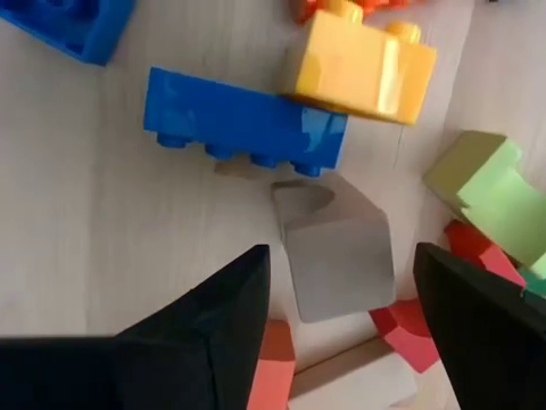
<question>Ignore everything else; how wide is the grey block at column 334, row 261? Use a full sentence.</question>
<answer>The real-world width of the grey block at column 334, row 261 is close to 3.0 centimetres.</answer>
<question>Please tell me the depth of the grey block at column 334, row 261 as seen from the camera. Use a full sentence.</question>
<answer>Relative to the camera, the grey block at column 334, row 261 sits at a depth of 10.6 centimetres.</answer>
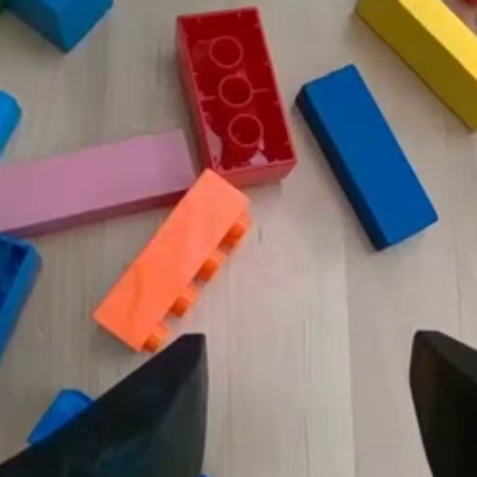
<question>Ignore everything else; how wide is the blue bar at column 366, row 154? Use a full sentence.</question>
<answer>The real-world width of the blue bar at column 366, row 154 is close to 2.8 centimetres.</answer>
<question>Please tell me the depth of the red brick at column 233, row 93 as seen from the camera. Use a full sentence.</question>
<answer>Relative to the camera, the red brick at column 233, row 93 sits at a depth of 23.5 centimetres.</answer>
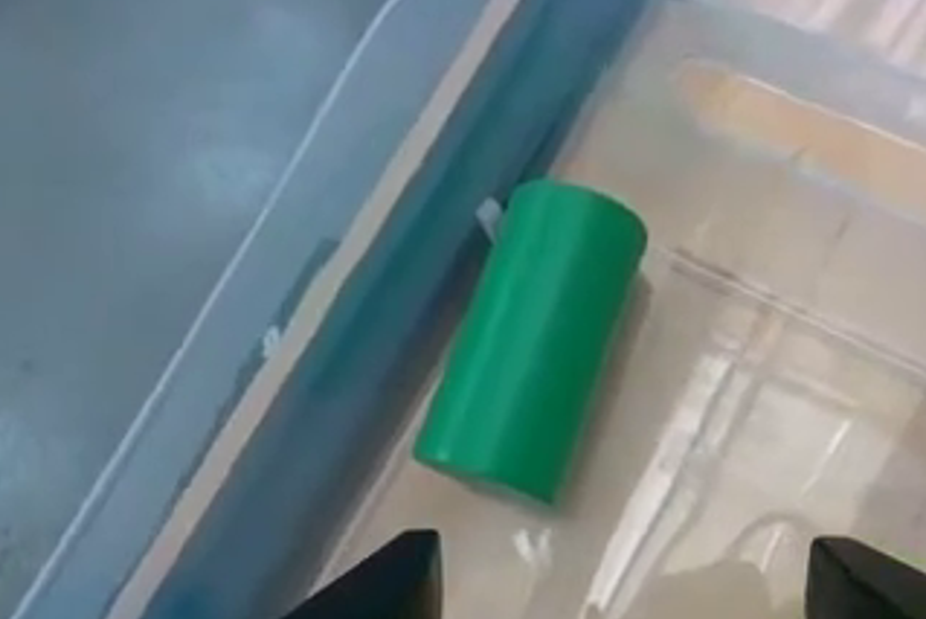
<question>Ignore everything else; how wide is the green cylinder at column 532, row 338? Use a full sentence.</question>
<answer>The real-world width of the green cylinder at column 532, row 338 is close to 3.1 centimetres.</answer>
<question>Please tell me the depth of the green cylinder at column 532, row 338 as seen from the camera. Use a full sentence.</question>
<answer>Relative to the camera, the green cylinder at column 532, row 338 sits at a depth of 18.6 centimetres.</answer>
